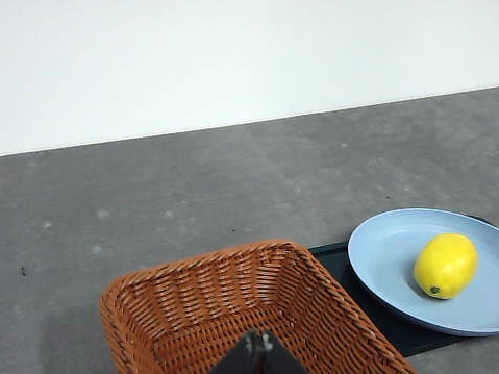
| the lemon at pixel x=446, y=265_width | 0.072 meters |
